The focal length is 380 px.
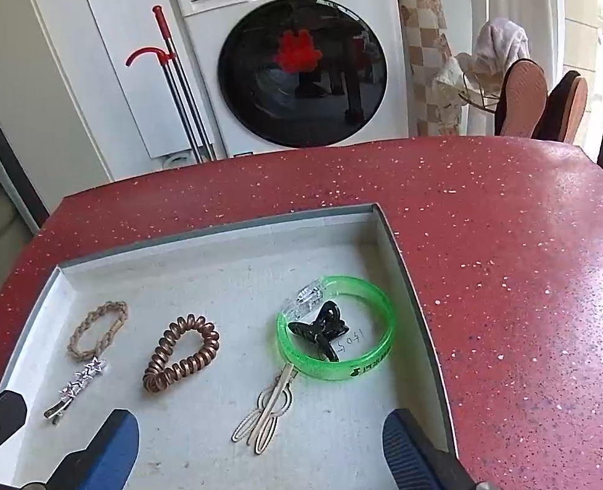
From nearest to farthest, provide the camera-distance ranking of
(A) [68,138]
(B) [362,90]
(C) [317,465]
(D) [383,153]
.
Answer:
(C) [317,465], (D) [383,153], (A) [68,138], (B) [362,90]

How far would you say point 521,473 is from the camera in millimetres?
151

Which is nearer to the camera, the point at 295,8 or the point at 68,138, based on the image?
the point at 68,138

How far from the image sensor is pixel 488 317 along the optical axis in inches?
9.28

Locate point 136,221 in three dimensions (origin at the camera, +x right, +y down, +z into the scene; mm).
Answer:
(-184, -31, 401)

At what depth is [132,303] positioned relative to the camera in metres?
0.288

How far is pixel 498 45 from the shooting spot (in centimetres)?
72.7

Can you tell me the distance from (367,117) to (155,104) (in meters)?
0.668

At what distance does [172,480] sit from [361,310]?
16.0cm

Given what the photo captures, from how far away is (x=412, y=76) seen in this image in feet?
3.666

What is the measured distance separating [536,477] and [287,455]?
142 mm

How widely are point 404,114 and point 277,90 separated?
1.352 ft

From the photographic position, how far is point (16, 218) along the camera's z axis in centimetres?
97.1

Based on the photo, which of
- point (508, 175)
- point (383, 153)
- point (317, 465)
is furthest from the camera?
point (383, 153)

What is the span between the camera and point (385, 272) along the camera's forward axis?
0.265 metres

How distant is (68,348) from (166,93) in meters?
1.032

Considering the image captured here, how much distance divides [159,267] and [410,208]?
22.8 cm

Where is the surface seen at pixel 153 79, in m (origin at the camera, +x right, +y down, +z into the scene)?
(-0.438, -0.541, 1.049)

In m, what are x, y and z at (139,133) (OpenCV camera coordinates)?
(-0.528, -0.397, 1.164)

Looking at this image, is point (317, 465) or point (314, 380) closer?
point (317, 465)

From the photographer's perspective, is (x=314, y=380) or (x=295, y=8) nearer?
(x=314, y=380)

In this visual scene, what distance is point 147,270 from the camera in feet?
1.008

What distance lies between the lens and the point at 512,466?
0.156 meters
